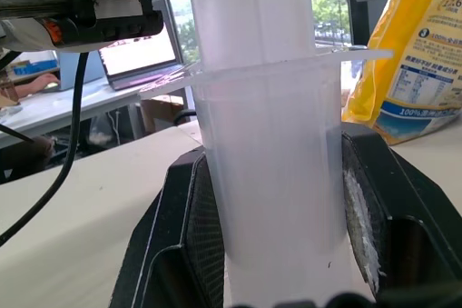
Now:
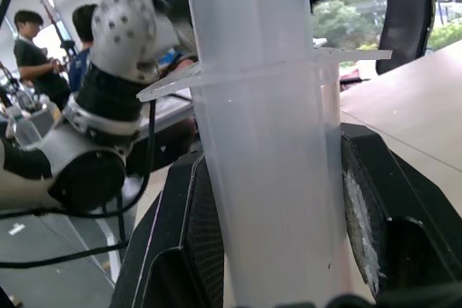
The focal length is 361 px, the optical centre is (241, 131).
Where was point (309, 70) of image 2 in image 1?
moved
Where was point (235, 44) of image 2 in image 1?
moved
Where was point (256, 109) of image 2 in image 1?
moved
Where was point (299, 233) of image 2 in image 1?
moved
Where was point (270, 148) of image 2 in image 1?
moved
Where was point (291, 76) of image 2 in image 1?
moved
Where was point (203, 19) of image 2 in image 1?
moved
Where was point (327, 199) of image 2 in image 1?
moved
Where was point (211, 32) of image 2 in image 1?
moved
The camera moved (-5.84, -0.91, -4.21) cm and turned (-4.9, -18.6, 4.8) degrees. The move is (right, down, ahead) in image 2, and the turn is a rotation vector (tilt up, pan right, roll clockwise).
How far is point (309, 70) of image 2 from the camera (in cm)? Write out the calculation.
Same point in image 1: it moved, so can't triangulate
Estimated depth ≈ 7.7 cm
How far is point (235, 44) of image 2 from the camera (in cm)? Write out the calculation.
Same point in image 1: it moved, so can't triangulate
Estimated depth ≈ 7.8 cm
